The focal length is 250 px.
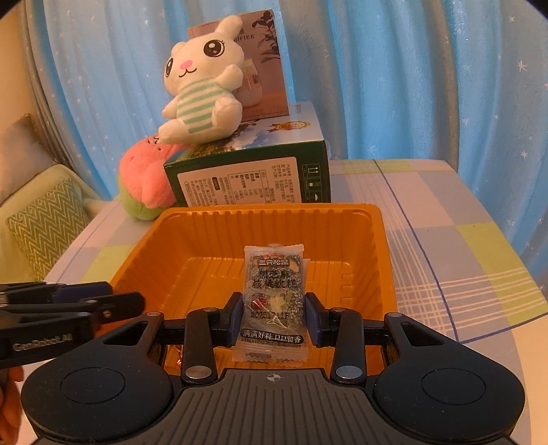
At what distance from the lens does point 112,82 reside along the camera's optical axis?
27.17 inches

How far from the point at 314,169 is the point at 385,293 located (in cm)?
16.4

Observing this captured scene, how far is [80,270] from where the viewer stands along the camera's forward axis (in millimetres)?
355

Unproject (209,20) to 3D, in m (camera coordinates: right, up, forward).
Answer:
(-0.153, 0.494, 0.464)

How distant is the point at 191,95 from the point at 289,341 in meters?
0.291

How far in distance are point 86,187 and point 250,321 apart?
4.468ft

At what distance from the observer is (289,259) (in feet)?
0.491

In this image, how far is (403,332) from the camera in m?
0.070

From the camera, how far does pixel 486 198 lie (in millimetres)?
507

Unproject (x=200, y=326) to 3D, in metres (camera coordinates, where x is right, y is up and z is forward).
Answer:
(-0.025, -0.035, 0.079)

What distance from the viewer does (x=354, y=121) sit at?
21.50 inches

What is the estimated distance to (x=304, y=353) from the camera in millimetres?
119

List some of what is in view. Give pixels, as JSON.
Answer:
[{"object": "clear snack packet", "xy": [272, 298]}]

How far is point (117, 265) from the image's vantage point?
1.153 feet

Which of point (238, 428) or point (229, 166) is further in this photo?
point (229, 166)

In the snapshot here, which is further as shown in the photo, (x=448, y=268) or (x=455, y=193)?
(x=455, y=193)

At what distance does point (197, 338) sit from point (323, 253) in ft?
0.758

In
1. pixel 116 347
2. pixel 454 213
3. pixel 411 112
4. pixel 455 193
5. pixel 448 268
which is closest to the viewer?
pixel 116 347
